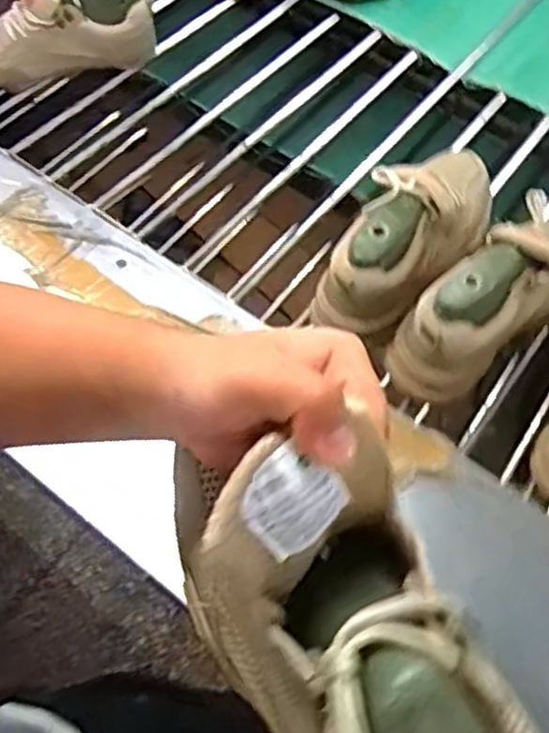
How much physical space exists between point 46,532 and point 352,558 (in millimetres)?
1278

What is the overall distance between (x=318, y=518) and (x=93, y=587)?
1.209 metres

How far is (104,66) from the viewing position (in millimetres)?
994

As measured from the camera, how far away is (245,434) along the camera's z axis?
0.964 ft

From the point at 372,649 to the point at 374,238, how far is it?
18.65 inches

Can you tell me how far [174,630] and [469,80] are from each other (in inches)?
40.77

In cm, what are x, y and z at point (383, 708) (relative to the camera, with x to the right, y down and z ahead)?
(3.6, 10.7, 25.1)

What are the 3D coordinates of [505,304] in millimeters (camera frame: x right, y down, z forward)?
(222, -60, 689)

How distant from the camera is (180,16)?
1.092 metres

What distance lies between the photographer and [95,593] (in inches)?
54.98

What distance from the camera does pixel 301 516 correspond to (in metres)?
0.286

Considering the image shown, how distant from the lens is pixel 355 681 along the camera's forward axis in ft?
0.863

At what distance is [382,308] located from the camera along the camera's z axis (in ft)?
2.424

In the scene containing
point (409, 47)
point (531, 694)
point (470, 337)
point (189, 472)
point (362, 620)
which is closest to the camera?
point (362, 620)

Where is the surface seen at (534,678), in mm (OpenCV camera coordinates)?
(204, 239, 601)

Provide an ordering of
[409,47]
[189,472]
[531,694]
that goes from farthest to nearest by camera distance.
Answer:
1. [409,47]
2. [531,694]
3. [189,472]

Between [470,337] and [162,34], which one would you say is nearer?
[470,337]

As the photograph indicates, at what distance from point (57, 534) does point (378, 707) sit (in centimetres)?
131.4

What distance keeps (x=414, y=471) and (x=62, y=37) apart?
720 millimetres

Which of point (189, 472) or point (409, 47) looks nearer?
point (189, 472)

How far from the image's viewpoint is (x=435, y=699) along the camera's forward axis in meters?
0.253

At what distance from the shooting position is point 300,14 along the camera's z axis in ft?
3.778

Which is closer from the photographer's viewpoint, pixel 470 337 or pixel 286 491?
pixel 286 491
